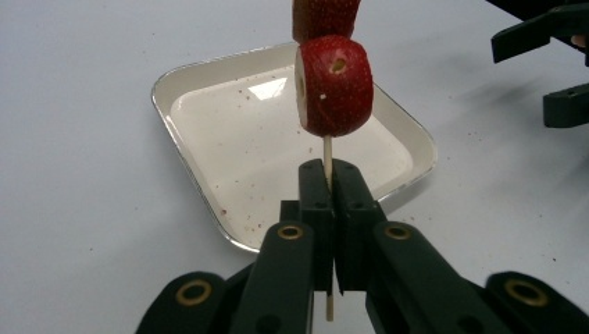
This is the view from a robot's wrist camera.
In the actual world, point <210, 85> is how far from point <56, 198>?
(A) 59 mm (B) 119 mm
B

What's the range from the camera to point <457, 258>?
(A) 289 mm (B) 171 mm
B

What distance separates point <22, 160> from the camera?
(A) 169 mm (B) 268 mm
A

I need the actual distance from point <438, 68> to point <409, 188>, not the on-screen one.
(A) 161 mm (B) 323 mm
A

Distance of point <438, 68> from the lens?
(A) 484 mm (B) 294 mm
B

